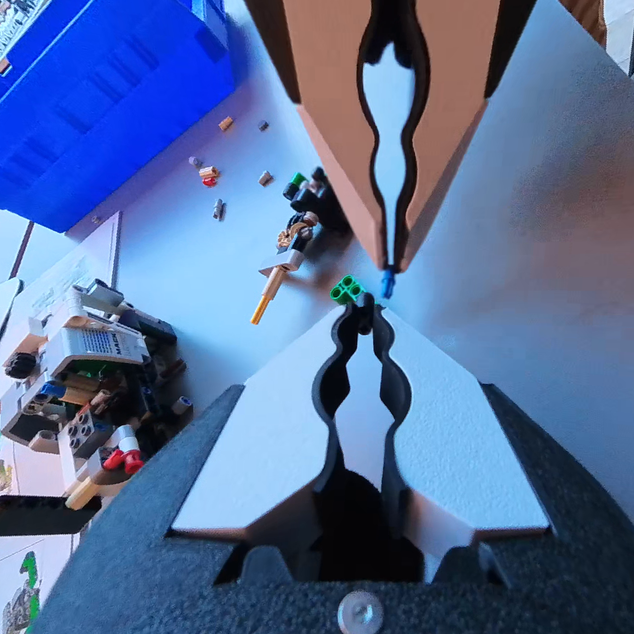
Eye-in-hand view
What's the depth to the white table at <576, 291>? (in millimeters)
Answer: Roughly 131mm from the viewpoint.
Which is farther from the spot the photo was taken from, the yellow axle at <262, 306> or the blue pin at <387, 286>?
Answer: I think the yellow axle.
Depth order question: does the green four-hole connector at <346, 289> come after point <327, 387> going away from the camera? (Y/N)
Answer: Y
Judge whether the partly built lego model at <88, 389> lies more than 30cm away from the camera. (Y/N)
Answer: N
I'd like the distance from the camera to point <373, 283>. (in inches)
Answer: Around 7.5in.
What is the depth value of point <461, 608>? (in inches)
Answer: 1.7in, roughly.
